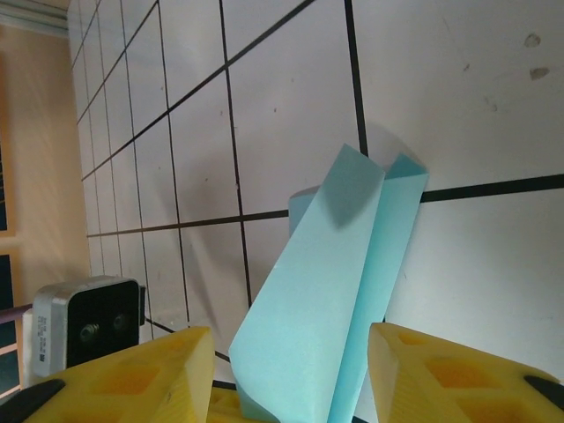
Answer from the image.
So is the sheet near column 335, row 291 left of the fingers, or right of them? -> I'm going with right.
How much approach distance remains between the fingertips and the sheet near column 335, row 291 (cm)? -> 3.3 centimetres more.
